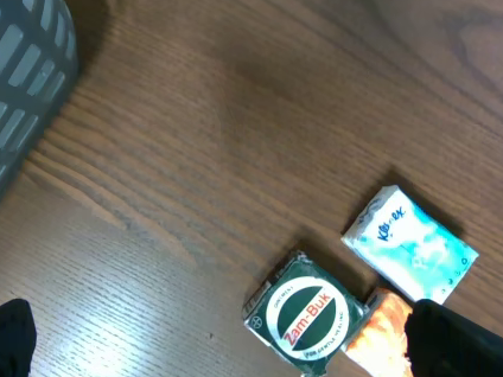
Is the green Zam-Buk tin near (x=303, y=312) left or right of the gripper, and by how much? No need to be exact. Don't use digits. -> Right by six centimetres
